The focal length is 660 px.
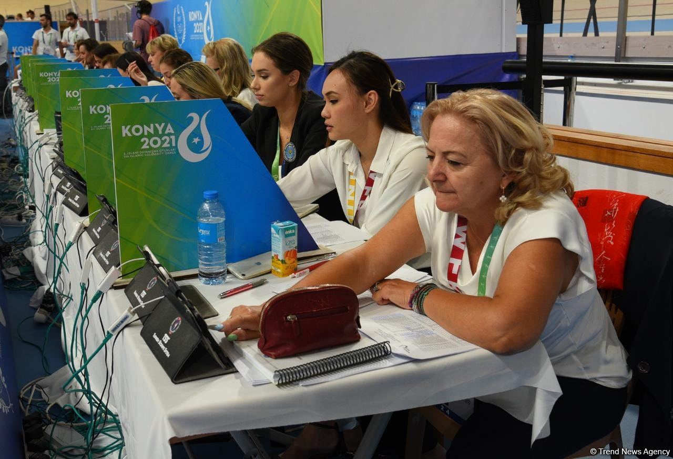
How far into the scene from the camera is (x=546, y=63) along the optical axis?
2.84 metres

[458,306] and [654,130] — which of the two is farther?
[654,130]

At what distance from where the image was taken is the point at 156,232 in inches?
64.6

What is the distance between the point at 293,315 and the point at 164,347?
0.25m

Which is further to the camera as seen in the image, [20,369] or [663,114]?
[663,114]

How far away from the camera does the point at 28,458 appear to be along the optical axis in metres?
1.94

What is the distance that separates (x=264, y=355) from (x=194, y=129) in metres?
0.67

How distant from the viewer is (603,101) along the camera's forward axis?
261 inches

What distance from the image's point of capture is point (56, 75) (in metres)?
4.42

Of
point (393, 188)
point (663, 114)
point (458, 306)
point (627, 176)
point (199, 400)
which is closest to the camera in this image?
point (199, 400)

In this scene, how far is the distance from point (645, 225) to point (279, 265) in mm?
874

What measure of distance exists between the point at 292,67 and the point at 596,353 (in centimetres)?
193

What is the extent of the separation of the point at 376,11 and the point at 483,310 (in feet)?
11.9

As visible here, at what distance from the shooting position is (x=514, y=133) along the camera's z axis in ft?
4.58

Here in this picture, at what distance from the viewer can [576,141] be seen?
279cm

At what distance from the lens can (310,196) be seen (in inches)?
96.9

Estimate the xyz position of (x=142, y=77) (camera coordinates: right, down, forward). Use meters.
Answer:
(-1.52, -1.19, 5.17)

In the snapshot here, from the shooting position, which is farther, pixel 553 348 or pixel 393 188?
pixel 393 188

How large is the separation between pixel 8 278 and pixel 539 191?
329 centimetres

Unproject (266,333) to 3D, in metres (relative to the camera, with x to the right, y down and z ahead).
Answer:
(-0.13, 0.19, 1.19)

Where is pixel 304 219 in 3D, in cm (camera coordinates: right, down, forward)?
(-11, -4, 230)

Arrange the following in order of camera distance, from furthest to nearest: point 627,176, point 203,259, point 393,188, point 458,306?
1. point 627,176
2. point 393,188
3. point 203,259
4. point 458,306

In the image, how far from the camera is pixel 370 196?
2209 mm
